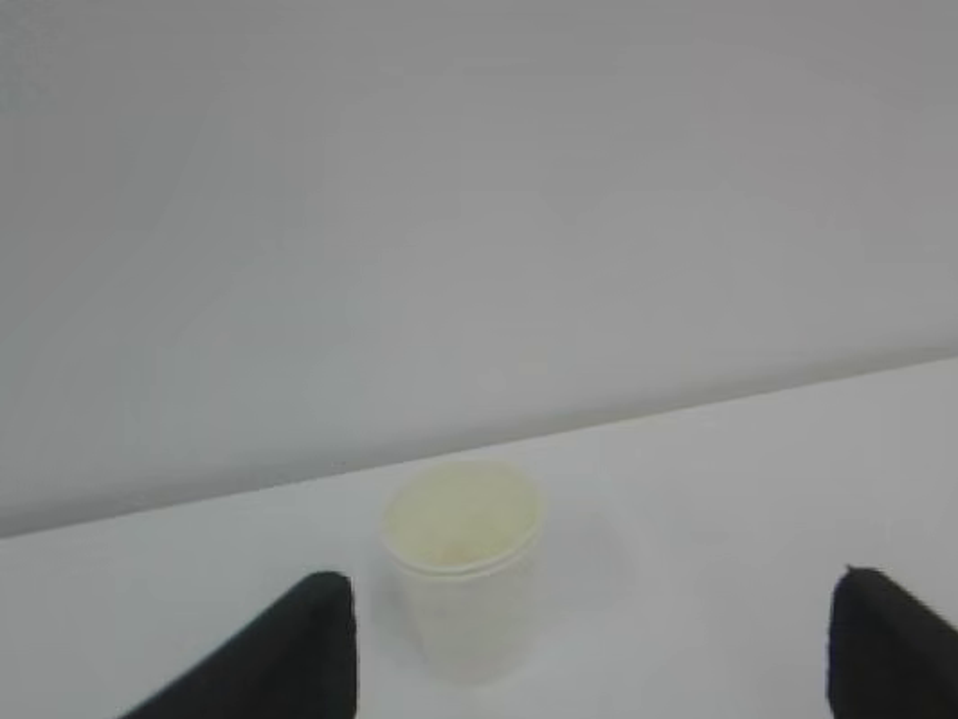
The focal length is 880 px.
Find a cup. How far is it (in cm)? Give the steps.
Location: (461, 523)
Endpoints: (463, 462), (463, 683)
Span in the image = 683 − 462 = 221 px
True span ≈ 9.9 cm
Distance = focal length × true span ÷ span in the image = 880 × 9.9 ÷ 221 = 39.4 cm
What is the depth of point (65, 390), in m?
0.47
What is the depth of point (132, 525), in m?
0.48
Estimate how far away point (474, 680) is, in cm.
39.9
